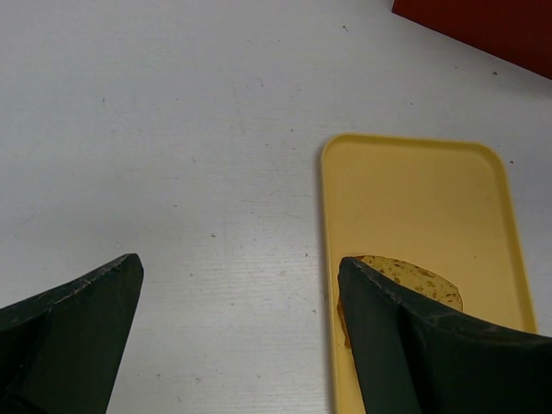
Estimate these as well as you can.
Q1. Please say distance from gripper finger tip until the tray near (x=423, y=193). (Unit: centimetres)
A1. 32.1

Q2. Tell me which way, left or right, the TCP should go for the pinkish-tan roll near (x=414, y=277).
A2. right

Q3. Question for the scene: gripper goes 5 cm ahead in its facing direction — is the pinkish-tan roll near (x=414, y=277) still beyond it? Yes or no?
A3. yes

